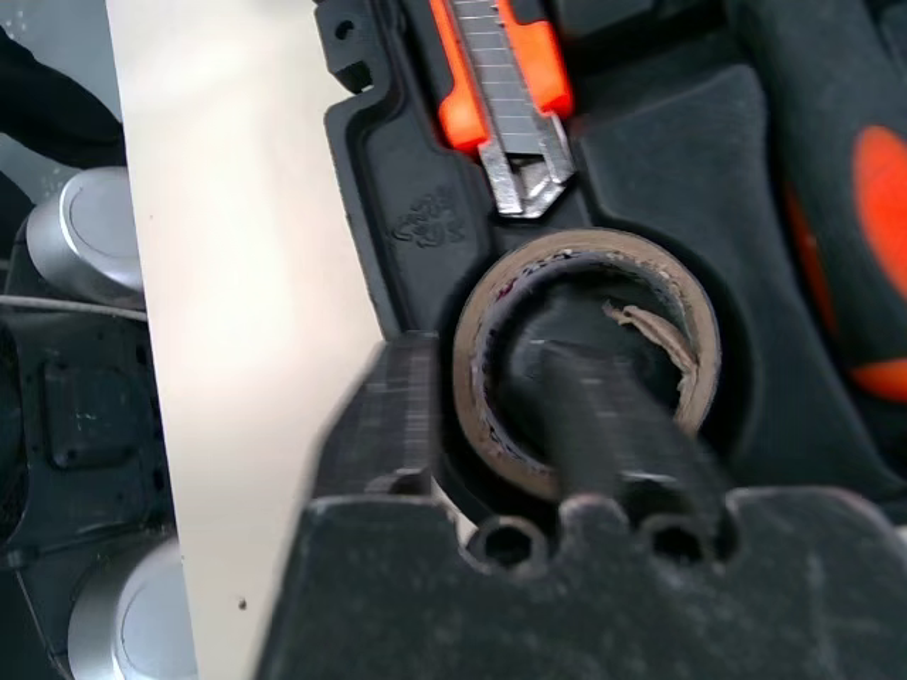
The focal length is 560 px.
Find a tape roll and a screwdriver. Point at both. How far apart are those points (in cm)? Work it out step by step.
Tape roll: pixel (564, 254), depth ≈ 11.2 cm
Screwdriver: pixel (505, 105), depth ≈ 11.6 cm
Difference across the image ≈ 3.4 cm
Depth difference = 11.6 - 11.2 = 0.4 cm
Straight-line distance = sqrt(difference across the image^2 + depth difference^2) = sqrt(3.4^2 + 0.4^2) = 3.4 cm
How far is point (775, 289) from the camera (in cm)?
9.8
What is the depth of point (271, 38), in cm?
16.9
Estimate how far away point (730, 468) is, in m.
0.098
